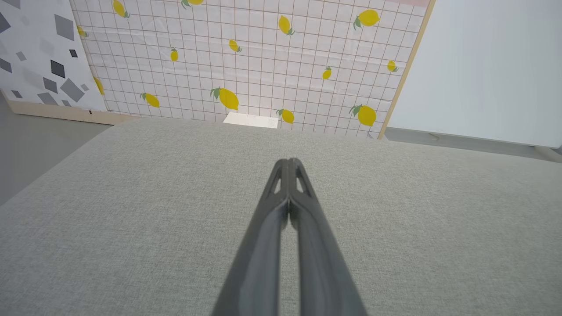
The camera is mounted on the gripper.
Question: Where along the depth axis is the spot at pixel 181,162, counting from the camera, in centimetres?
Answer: Maybe 30.2 cm.

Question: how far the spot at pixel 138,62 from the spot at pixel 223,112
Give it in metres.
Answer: Just about 0.375 m.

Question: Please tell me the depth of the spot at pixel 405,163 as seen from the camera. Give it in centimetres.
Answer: Around 35.4 cm.

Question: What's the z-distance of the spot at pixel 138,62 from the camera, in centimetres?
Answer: The camera is 82.8 cm from the spot at pixel 138,62.

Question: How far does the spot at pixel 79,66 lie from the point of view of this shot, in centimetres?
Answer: It's roughly 84.4 cm from the lens.

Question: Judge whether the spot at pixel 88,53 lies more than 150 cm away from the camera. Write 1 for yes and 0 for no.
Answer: 0

